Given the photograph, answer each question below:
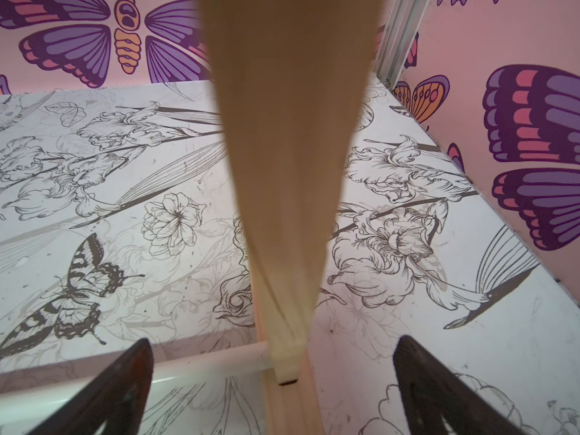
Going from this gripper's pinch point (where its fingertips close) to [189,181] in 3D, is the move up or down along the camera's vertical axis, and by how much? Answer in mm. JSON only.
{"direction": "up", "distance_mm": 84}

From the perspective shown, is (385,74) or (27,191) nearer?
(27,191)

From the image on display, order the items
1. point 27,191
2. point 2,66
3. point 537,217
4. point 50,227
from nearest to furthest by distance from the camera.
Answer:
point 50,227 → point 27,191 → point 537,217 → point 2,66

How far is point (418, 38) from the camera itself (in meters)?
0.387

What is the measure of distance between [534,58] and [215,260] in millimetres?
346

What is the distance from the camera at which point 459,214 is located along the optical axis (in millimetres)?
243

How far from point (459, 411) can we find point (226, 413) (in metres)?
0.122

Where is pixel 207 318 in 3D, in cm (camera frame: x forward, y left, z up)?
(16.8, 5.8, -6.5)

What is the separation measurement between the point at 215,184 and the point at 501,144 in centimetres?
31.5

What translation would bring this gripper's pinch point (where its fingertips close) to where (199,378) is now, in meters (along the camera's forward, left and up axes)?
(0.035, 0.043, -0.033)

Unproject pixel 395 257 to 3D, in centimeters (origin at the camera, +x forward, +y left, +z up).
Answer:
(21.0, -8.6, -3.0)

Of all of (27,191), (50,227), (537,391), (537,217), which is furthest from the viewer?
(537,217)

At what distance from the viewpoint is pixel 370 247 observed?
213 millimetres

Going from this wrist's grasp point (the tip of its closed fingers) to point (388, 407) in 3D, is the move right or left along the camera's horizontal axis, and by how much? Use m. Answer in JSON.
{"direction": "right", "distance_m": 0.063}

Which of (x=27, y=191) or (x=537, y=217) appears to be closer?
(x=27, y=191)

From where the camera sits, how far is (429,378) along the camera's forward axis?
0.261ft

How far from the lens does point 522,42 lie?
25.7 cm

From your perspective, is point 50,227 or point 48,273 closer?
point 48,273

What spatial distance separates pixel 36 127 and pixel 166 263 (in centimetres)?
26.2

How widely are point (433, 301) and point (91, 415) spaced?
0.669 feet

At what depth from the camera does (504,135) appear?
0.932 ft

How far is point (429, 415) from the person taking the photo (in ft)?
0.277

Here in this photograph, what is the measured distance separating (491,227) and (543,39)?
0.555ft

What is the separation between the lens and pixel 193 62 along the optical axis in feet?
1.206

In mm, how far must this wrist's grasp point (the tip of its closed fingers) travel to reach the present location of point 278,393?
58

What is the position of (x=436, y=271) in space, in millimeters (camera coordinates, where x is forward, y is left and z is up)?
(206, -117, -40)

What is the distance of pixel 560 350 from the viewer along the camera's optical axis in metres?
0.177
